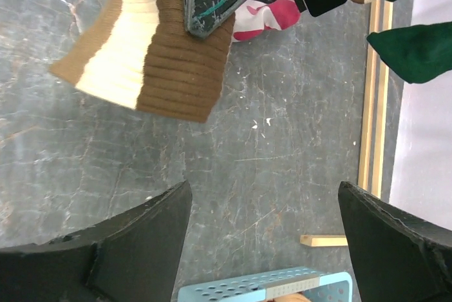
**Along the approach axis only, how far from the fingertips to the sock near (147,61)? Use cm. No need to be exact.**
7 centimetres

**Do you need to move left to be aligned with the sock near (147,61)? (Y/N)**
Y

